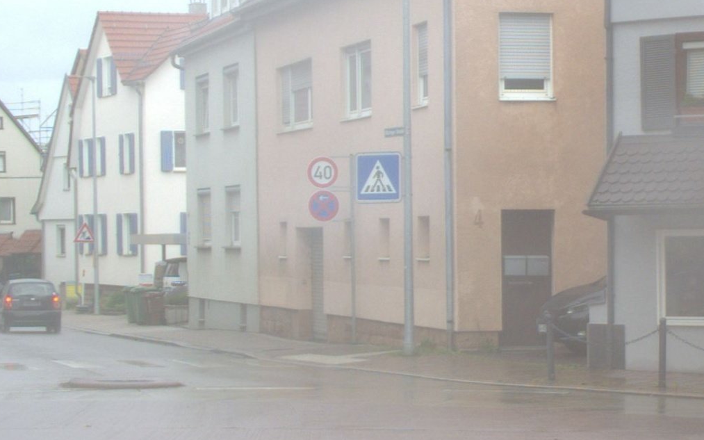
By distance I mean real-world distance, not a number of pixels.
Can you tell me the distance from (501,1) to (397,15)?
6.89ft

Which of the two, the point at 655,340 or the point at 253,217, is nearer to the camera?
the point at 655,340

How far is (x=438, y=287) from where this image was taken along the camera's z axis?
40.5m

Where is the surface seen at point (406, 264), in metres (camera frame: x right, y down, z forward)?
(0.98, 0.79, 42.48)

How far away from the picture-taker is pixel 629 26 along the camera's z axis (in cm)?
3160

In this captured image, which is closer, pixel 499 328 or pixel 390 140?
pixel 499 328

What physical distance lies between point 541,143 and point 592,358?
16.9 feet

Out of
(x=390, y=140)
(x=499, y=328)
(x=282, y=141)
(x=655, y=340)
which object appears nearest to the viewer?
(x=655, y=340)

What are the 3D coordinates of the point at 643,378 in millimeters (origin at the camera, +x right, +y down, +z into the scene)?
(3811, 2064, 31052)

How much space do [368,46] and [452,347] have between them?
828 centimetres

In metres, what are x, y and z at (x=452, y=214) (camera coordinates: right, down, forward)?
(1.69, -0.09, 39.76)

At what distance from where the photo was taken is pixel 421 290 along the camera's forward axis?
1643 inches

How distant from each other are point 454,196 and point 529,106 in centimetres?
219

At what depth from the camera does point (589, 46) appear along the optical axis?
38752 mm

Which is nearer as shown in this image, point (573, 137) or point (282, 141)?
point (573, 137)

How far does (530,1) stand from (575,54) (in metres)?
1.15

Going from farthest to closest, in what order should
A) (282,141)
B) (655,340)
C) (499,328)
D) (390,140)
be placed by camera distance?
(282,141)
(390,140)
(499,328)
(655,340)

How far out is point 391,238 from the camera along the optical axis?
4379 cm

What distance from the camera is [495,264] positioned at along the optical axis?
38.4 metres

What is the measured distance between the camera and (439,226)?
133 feet

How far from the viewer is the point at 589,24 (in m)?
38.8

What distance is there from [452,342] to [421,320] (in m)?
2.14

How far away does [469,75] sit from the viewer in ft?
126
